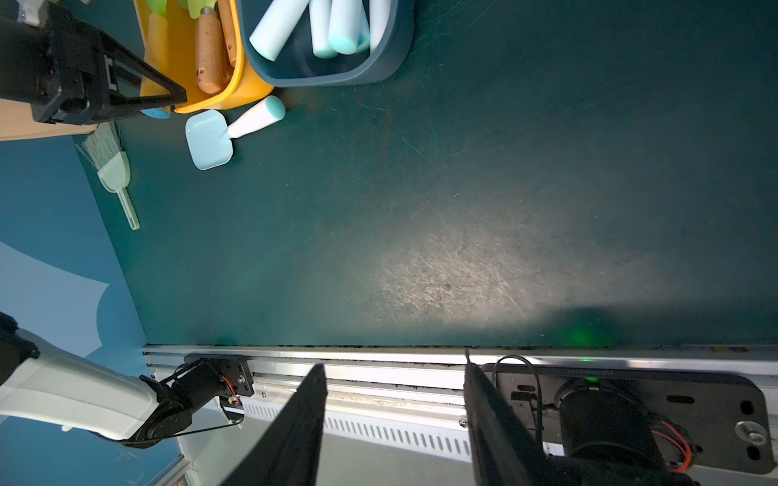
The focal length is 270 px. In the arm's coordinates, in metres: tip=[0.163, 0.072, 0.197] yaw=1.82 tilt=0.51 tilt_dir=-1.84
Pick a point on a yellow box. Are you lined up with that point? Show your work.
Yellow box: at (247, 88)
Spot straight below the gripper: (482, 245)
Gap right in the picture ≈ -0.244 m
Gap up in the picture ≈ 0.144 m
Picture right, in the arm's axes = (cos(yaw), sin(yaw)) = (cos(1.82), sin(1.82)) = (-0.247, 0.969)
Picture up, in the arm's axes = (-sin(yaw), cos(yaw)) = (-0.969, -0.247)
Move = gap right × picture right + gap up × picture up = -0.244 × (-0.247, 0.969) + 0.144 × (-0.969, -0.247) = (-0.079, -0.272) m
New position = tip + move = (0.163, 0.072) + (-0.079, -0.272) = (0.084, -0.200) m
Distance to move = √((-0.079)² + (-0.272)²) = 0.283 m
Lined up (within 0.02 m)? 0.283 ≥ 0.02, so no
